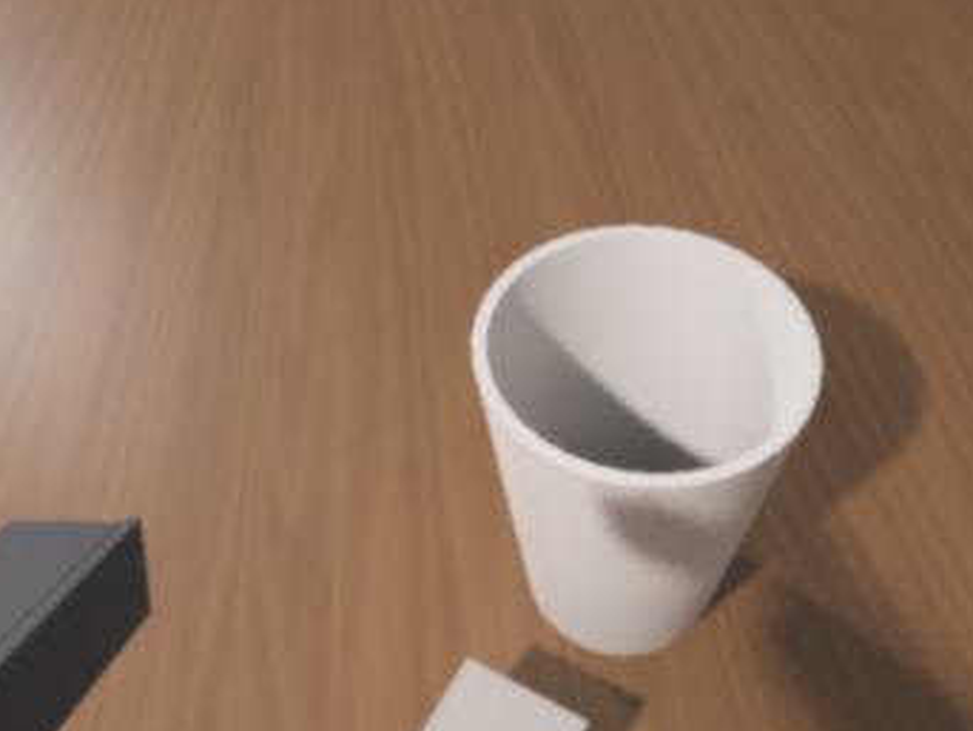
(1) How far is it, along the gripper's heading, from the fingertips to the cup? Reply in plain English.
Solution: Approx. 202 millimetres.
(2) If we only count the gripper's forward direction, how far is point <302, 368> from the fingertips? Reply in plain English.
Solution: It's 266 millimetres.
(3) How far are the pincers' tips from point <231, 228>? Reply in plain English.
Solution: About 374 millimetres.
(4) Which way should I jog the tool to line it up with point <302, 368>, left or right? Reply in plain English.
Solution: Left, as far as I can tell.
